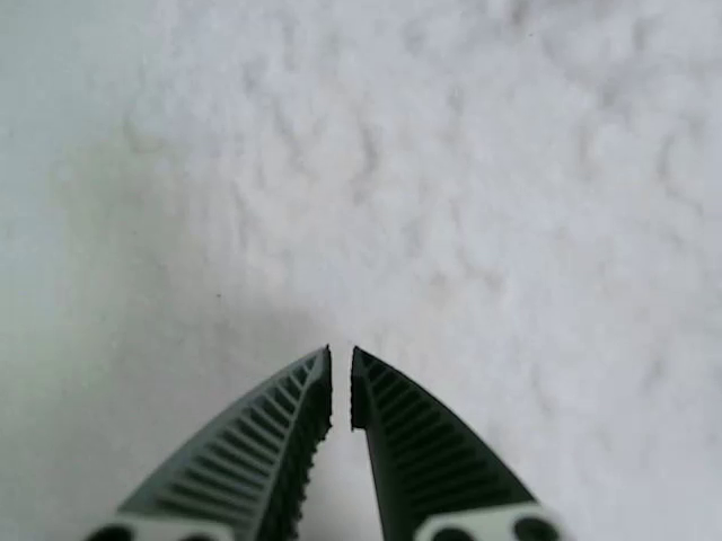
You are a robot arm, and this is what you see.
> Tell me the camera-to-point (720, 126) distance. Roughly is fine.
15 centimetres
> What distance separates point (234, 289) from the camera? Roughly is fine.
18 centimetres
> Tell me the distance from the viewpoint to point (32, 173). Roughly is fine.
20 centimetres
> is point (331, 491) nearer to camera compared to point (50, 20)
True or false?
true
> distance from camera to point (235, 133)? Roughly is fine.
18 centimetres
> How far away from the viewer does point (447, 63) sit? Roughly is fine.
17 centimetres
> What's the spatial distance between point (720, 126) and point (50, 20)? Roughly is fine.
24 centimetres
